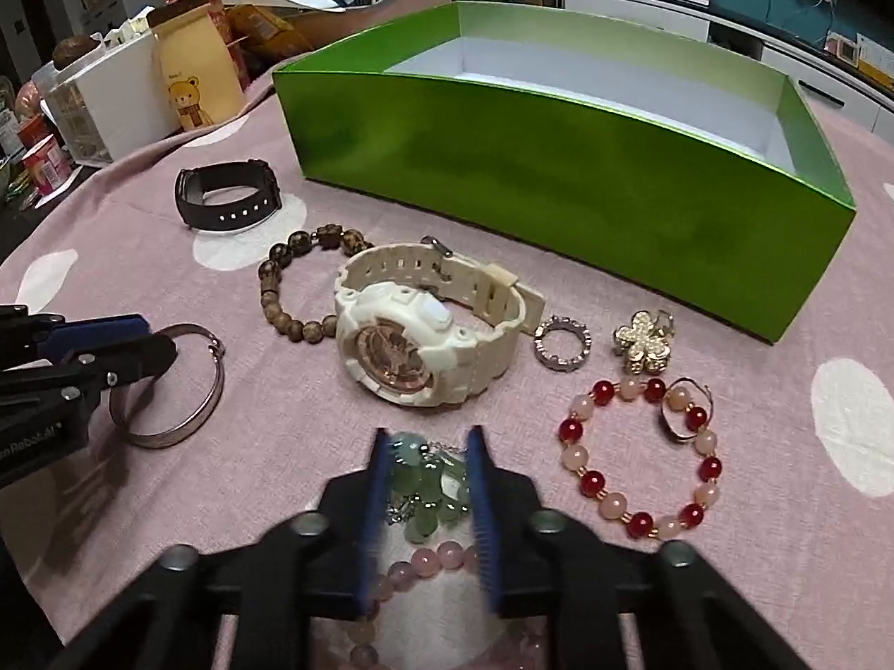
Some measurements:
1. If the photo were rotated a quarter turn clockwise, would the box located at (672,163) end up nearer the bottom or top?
bottom
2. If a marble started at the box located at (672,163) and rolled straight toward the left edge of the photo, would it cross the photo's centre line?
yes
